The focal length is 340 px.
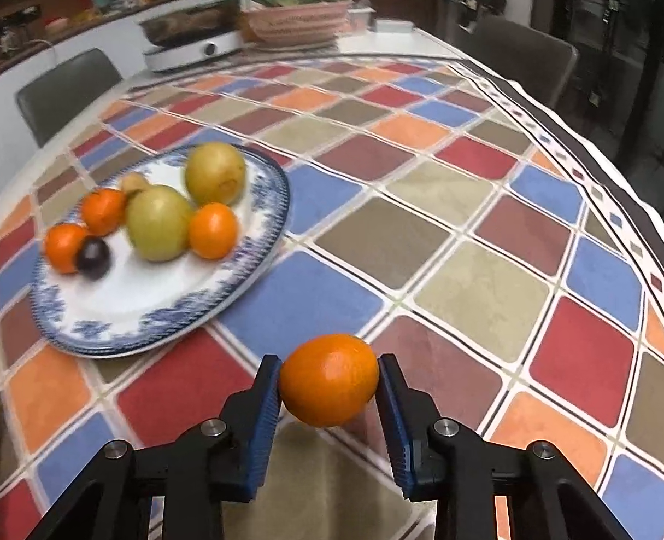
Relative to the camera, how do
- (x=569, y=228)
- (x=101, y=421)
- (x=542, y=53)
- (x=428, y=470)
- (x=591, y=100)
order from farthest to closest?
1. (x=591, y=100)
2. (x=542, y=53)
3. (x=569, y=228)
4. (x=101, y=421)
5. (x=428, y=470)

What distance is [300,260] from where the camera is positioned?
7.94 inches

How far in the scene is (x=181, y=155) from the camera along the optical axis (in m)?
0.28

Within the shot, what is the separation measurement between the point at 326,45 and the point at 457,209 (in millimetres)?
617

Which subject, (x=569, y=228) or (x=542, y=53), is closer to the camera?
(x=569, y=228)

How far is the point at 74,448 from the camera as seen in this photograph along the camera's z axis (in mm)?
120

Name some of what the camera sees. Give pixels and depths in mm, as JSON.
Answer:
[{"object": "orange mandarin", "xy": [329, 379], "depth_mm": 95}, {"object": "colourful diamond-checked cloth", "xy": [433, 225], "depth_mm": 218}]

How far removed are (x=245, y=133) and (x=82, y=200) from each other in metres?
0.19

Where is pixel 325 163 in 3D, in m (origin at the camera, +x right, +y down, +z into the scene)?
(-0.005, -0.089, 0.274)

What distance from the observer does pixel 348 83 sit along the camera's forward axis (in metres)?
0.42

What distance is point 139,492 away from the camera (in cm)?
5.5

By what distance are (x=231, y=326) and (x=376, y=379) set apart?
97 mm

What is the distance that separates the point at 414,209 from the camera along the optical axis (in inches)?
9.07

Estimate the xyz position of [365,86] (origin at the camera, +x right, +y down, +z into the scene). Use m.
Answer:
(0.047, -0.251, 0.413)

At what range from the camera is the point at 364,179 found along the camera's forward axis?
0.839ft

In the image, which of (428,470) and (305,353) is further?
(305,353)

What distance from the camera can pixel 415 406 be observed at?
0.08 meters

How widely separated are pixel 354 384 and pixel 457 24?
2250 mm
